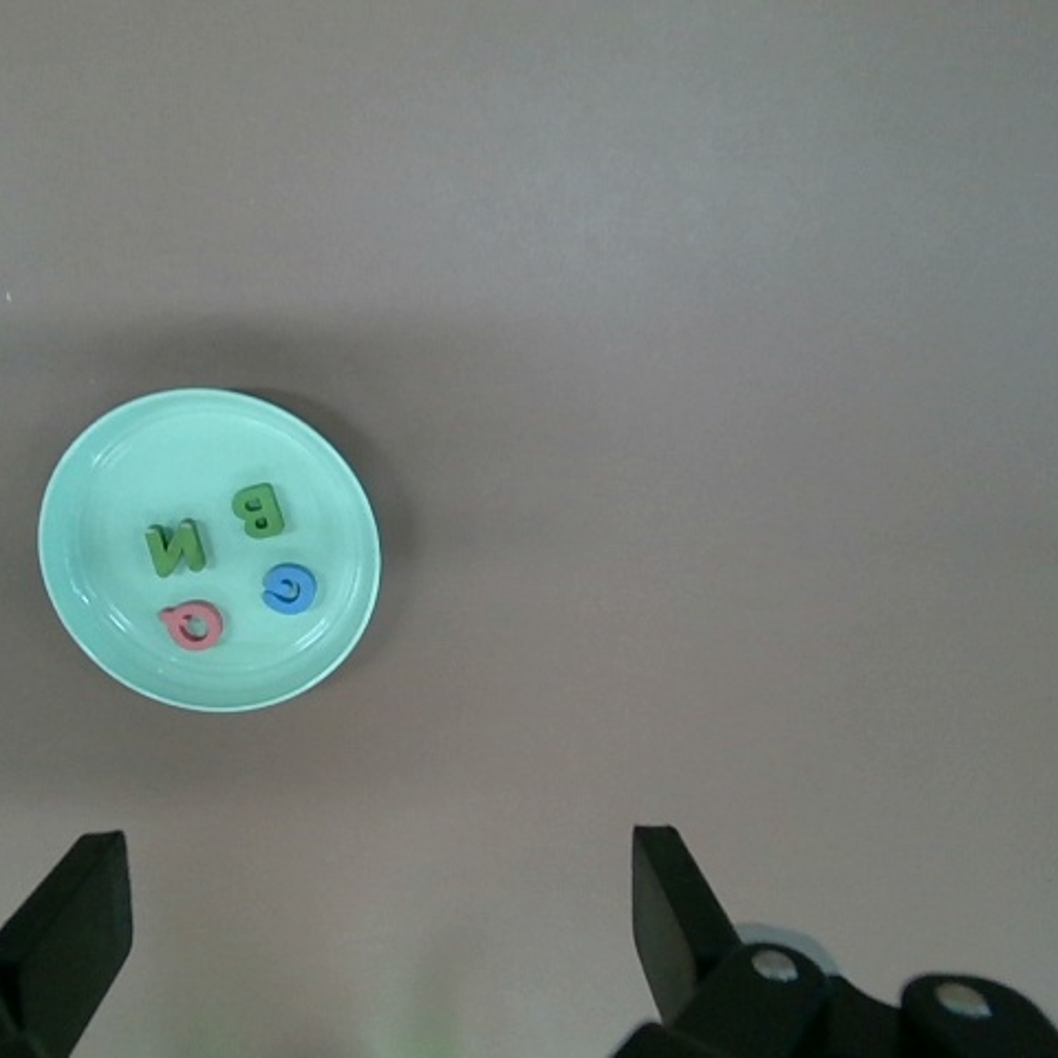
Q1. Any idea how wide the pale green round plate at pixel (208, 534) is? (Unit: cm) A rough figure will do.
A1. 20cm.

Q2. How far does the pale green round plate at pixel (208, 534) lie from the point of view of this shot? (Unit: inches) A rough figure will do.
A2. 20in.

